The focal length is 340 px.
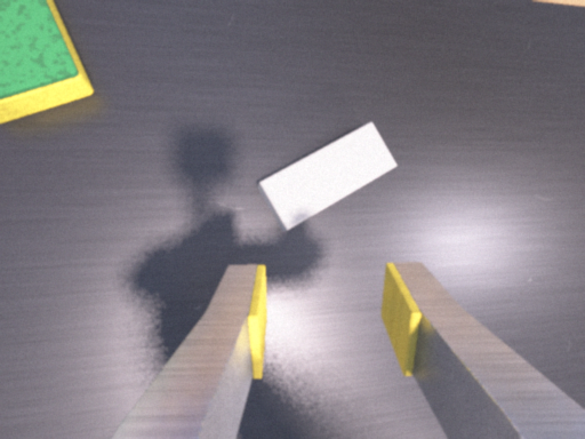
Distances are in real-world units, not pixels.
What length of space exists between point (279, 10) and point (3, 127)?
8.42 inches

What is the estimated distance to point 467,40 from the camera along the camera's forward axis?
30.8 centimetres

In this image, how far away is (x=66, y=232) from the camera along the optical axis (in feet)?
0.747

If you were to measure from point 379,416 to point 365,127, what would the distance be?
21.5 cm

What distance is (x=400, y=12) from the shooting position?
297mm

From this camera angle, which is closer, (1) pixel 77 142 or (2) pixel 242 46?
(1) pixel 77 142

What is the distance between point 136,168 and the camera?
24.1cm

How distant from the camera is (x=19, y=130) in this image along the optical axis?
0.229 m

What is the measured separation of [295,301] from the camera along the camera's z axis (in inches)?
9.94

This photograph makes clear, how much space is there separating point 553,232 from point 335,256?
20.2 cm

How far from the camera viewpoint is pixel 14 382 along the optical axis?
0.699 feet

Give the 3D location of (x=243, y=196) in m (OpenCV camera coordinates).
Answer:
(-0.036, -0.017, 0.253)

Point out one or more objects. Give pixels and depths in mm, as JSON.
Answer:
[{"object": "sponge", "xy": [37, 60], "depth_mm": 207}, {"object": "block", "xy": [326, 176], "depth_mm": 247}]

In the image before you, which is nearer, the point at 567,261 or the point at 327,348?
the point at 327,348

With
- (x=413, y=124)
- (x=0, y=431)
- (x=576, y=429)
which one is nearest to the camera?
(x=576, y=429)

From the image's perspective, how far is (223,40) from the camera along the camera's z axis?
263mm

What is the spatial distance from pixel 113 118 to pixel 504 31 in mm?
344

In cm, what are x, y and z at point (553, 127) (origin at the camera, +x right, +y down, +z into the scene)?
(24.0, -8.4, 31.6)
